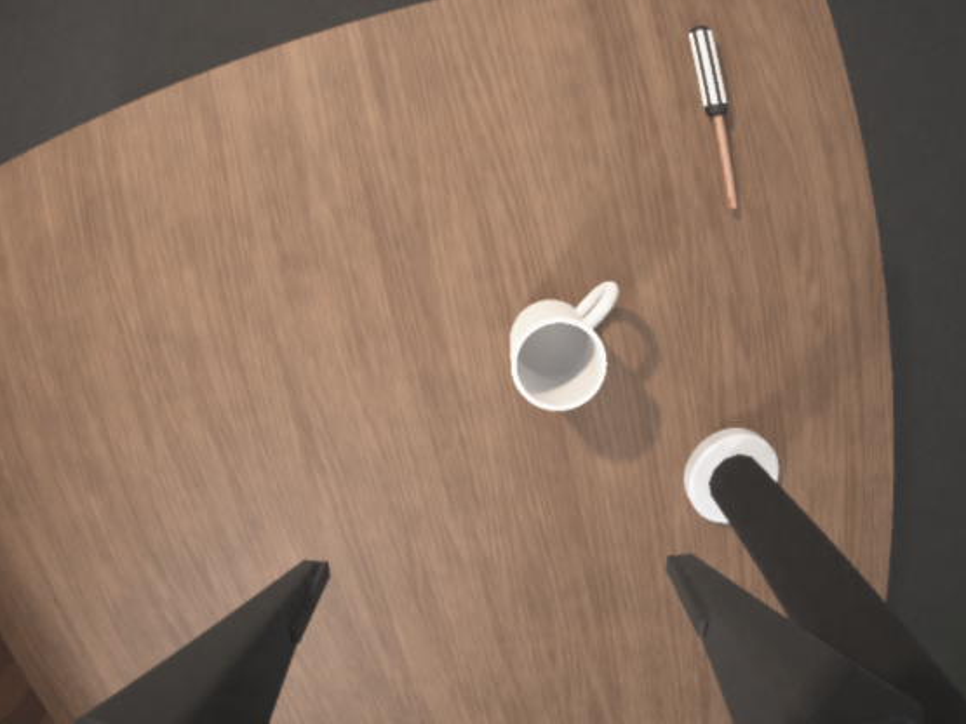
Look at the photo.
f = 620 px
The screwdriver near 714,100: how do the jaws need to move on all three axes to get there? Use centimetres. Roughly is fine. right by 18 centimeters, up by 19 centimeters, forward by 36 centimeters
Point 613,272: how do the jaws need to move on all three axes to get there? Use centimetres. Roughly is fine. right by 10 centimeters, up by 4 centimeters, forward by 39 centimeters
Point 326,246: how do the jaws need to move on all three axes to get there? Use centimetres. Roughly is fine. left by 14 centimeters, up by 7 centimeters, forward by 39 centimeters
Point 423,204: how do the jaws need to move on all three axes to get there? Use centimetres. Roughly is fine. left by 6 centimeters, up by 10 centimeters, forward by 39 centimeters
